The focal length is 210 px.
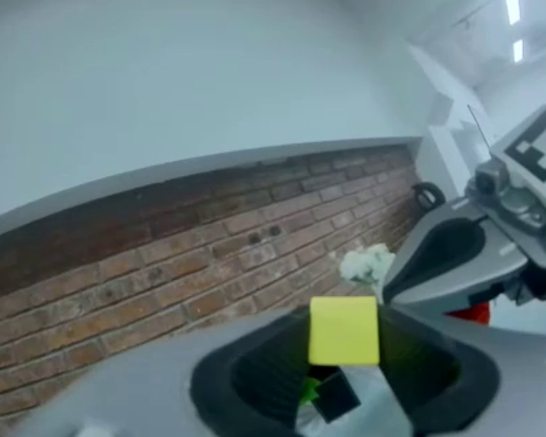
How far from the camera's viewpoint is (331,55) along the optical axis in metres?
0.85

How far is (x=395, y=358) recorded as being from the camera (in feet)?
0.25

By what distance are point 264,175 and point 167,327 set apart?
1.780ft

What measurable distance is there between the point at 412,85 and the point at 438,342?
1.52 metres

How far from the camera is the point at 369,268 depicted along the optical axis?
462mm

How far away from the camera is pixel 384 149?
102.9 centimetres

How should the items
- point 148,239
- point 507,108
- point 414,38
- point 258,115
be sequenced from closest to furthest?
1. point 148,239
2. point 258,115
3. point 414,38
4. point 507,108

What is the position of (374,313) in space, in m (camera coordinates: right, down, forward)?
(0.049, 0.050, 0.091)

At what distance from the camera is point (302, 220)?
737 mm

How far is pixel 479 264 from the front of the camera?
0.09 meters

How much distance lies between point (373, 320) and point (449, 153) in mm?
1526

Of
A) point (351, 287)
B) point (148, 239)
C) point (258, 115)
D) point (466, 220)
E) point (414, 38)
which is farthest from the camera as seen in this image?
point (414, 38)

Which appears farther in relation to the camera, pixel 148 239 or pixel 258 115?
pixel 258 115

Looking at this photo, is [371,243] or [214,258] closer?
[214,258]

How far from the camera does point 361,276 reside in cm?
47.6

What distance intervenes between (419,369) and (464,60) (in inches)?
194.02

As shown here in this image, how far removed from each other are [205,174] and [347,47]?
1.12 m

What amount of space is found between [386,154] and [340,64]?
574 mm

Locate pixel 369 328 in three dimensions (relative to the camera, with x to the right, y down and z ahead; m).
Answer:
(0.046, 0.058, 0.092)

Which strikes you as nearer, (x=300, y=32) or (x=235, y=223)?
(x=235, y=223)

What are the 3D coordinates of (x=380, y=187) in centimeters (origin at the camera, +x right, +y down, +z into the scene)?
(54.1, -15.7, 94.2)

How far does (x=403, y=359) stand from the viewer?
0.07 metres

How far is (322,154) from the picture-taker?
842mm
